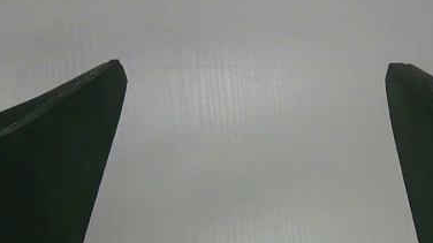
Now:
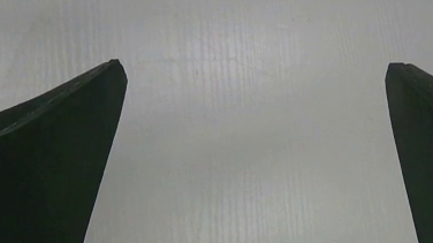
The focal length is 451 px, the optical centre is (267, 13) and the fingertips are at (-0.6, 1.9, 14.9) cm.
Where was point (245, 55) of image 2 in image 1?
[239, 64]
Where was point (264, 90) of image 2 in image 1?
[257, 96]
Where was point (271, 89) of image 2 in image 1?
[264, 96]
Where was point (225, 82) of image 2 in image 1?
[220, 89]
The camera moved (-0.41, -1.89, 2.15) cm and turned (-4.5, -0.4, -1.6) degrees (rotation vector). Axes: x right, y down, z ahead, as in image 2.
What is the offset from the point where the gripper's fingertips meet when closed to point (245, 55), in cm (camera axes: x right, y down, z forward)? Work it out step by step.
Match in image 1: (239, 64)
Lens distortion: small
With the camera's turn undone = (239, 64) rotated by (4.5, 0.4, 1.6) degrees = (241, 28)
Disparity in y = 28 − 55 = -27 px
Pixels from centre = 28 − 13 = 15 px
Depth = (focal length × move down − pixels from centre × move ahead) ÷ disparity = (451 × (-1.89) − 15 × 2.15) ÷ (-27) = (-852.39 − 32.25) ÷ (-27) = -884.64 ÷ (-27) = 32.8 cm
Right of the camera = (x − centre x) × depth ÷ focal length = (245 − 267) × 32.8 ÷ 451 = -1.6 cm
Down from the camera = (y − centre y) × depth ÷ focal length = (55 − 13) × 32.8 ÷ 451 = 3.1 cm
Offset = (right, down, depth) − fingertips = (-1.6, 3.1, 32.8) − (-0.6, 1.9, 14.9) = (-1.0, 1.2, 17.9) cm
If I closed now, would that point be between the fingertips? no
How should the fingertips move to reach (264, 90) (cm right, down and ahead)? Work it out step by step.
Match in image 1: (257, 96)
Lens distortion: small
With the camera's turn undone = (257, 96) rotated by (4.5, 0.4, 1.6) degrees = (258, 60)
Disparity in y = 60 − 90 = -30 px
Pixels from centre = 60 − 13 = 47 px
Depth = (focal length × move down − pixels from centre × move ahead) ÷ disparity = (451 × (-1.89) − 47 × 2.15) ÷ (-30) = (-852.39 − 101.05) ÷ (-30) = -953.44 ÷ (-30) = 31.8 cm
Right of the camera = (x − centre x) × depth ÷ focal length = (264 − 267) × 31.8 ÷ 451 = -0.2 cm
Down from the camera = (y − centre y) × depth ÷ focal length = (90 − 13) × 31.8 ÷ 451 = 5.4 cm
Offset = (right, down, depth) − fingertips = (-0.2, 5.4, 31.8) − (-0.6, 1.9, 14.9) = (0.4, 3.5, 16.9) cm
If I closed now, would that point be between the fingertips? no
